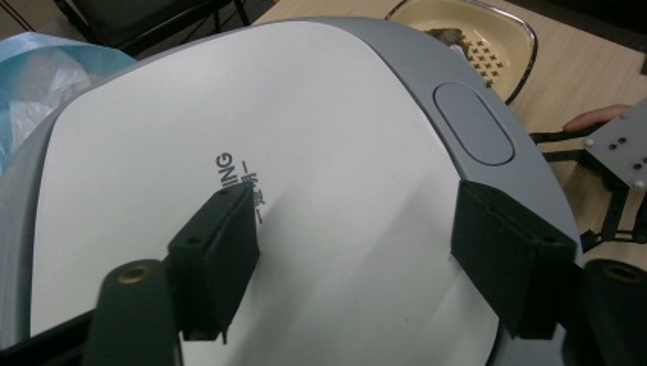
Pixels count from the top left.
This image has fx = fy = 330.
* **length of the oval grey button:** 39 mm.
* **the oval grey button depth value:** 129 mm.
